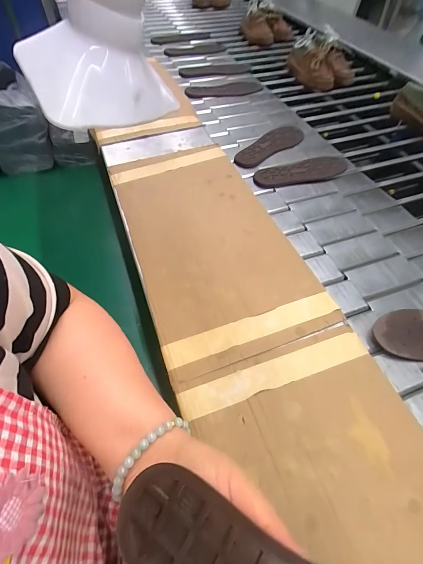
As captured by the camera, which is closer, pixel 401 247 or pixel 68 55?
pixel 68 55

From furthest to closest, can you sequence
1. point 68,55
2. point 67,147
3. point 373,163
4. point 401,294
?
1. point 67,147
2. point 373,163
3. point 401,294
4. point 68,55

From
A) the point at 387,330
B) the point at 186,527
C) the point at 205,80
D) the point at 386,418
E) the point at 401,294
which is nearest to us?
the point at 186,527

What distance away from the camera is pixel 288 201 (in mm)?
631

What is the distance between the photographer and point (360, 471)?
30.4 centimetres

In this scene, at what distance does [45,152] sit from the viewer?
5.519 ft

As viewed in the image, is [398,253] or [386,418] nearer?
[386,418]

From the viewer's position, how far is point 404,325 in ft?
1.470

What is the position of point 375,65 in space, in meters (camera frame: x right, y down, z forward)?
(0.577, -0.762, 1.049)

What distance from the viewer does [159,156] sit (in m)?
0.641

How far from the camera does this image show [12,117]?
1.518 meters

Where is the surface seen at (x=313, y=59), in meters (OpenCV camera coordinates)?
(0.333, -0.723, 0.966)

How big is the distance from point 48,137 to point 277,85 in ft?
4.358

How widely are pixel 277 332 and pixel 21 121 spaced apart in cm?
179.8

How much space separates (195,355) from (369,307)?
29.9 centimetres

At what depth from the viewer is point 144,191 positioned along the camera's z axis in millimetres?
590

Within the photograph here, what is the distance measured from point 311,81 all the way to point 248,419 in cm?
104.7

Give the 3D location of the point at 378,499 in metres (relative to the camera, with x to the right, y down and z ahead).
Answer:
(0.163, 0.212, 0.289)

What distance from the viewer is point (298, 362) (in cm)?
37.7

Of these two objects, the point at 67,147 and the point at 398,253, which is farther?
the point at 67,147

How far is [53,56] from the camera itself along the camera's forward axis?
0.291 metres

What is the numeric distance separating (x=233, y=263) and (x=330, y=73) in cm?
87.1

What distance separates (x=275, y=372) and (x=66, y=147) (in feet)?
6.098
